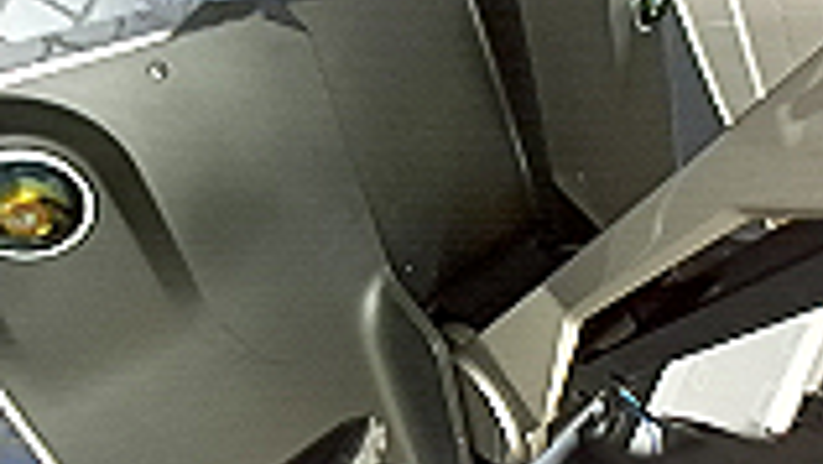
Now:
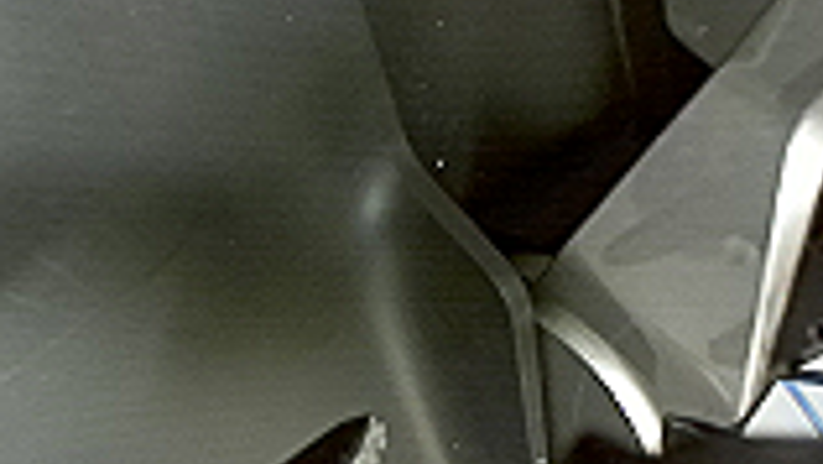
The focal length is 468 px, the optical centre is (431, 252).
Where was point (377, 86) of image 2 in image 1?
[373, 241]
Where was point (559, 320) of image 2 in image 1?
[466, 363]
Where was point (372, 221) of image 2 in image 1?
[369, 309]
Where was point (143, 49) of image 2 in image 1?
[269, 242]
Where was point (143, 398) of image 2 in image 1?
[258, 397]
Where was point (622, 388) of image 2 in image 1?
[493, 399]
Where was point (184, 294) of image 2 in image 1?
[279, 348]
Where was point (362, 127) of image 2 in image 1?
[365, 262]
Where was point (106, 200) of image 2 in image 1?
[251, 308]
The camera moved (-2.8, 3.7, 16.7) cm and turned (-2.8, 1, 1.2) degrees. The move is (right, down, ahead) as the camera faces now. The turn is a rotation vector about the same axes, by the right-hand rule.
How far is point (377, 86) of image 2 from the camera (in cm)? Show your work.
Match in image 1: (373, 241)
Lens distortion: small
With the camera's turn undone = (373, 241) rotated by (2.8, -1, -1.2) degrees = (364, 219)
Disparity in y = 219 - 86 = 133 px
Pixels from centre = 219 - 252 = -33 px
Depth = (focal length × move down - pixels from centre × move ahead) / disparity = (468 × 3.7 - (-33) × 16.7) / 133 = (1731.6 - (-551.1)) / 133 = 2282.7 / 133 = 17.2 cm
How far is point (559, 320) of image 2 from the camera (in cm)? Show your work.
Match in image 1: (466, 363)
Lens distortion: small
With the camera's turn undone = (466, 363) rotated by (2.8, -1, -1.2) degrees = (460, 338)
Disparity in x = 460 - 559 = -99 px
Pixels from centre = 460 - 431 = 29 px
Depth = (focal length × move right - pixels from centre × move ahead) / disparity = (468 × (-2.8) - 29 × 16.7) / (-99) = (-1310.4 - 484.3) / (-99) = -1794.7 / (-99) = 18.1 cm
